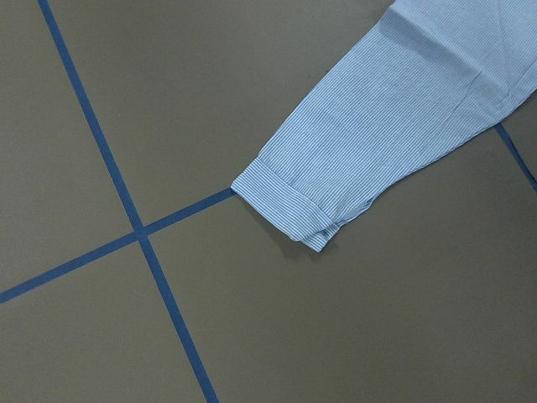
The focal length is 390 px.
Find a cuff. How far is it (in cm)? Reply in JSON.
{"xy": [286, 207], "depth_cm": 39.8}
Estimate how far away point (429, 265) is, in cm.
39.8
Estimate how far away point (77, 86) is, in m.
0.429
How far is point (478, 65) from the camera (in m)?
0.442
